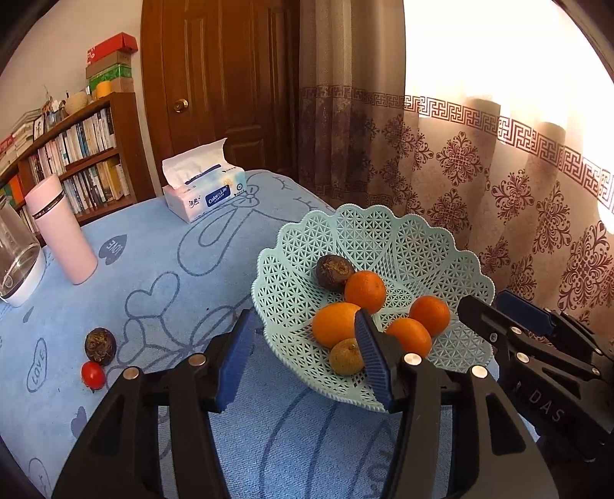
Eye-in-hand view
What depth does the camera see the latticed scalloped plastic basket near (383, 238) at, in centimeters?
The latticed scalloped plastic basket near (383, 238) sits about 25.9 cm away.
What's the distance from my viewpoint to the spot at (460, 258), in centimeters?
The depth is 20.7 cm.
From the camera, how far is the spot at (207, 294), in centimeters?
The depth is 23.0 cm.
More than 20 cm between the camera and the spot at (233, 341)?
No.
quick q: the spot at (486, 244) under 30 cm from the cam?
No.
